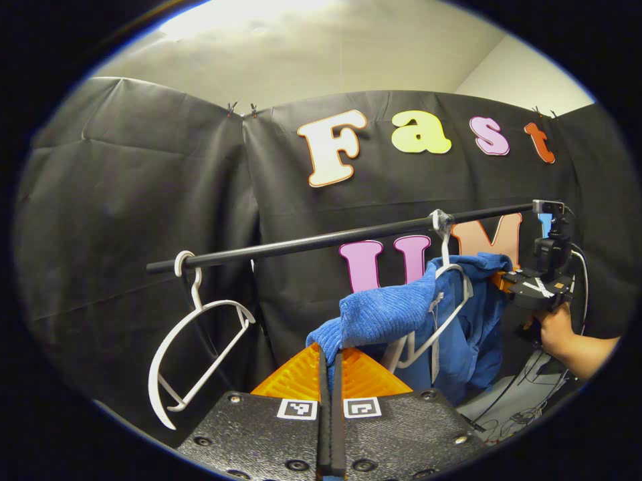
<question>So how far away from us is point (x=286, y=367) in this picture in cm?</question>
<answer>About 9.9 centimetres.</answer>
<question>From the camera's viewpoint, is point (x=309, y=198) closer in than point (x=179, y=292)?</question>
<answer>No.</answer>
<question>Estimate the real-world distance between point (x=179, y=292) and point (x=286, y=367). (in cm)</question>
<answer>About 45.6 centimetres.</answer>
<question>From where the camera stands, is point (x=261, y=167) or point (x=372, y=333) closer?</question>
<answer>Point (x=372, y=333).</answer>
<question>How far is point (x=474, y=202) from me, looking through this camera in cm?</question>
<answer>About 59.8 centimetres.</answer>
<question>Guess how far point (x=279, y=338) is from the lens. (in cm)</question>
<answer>About 74.2 centimetres.</answer>
